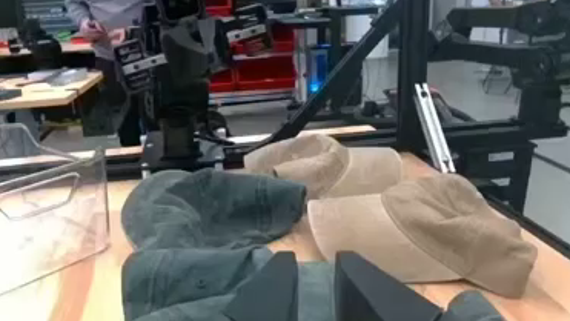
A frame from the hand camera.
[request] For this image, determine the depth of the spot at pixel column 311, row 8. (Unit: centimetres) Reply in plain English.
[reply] The camera's distance to the spot at pixel column 311, row 8 comes out to 433.5cm.
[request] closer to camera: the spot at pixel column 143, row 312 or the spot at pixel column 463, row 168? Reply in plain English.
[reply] Checking the spot at pixel column 143, row 312 against the spot at pixel column 463, row 168, the one with less depth is the spot at pixel column 143, row 312.
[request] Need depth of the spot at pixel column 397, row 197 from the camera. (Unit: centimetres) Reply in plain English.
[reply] From where the picture was taken, the spot at pixel column 397, row 197 is about 49.2cm away.
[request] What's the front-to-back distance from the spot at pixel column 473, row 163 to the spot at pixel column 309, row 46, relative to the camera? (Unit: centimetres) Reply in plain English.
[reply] The additional distance from the camera to the spot at pixel column 309, row 46, beyond the spot at pixel column 473, row 163, is 365.1cm.
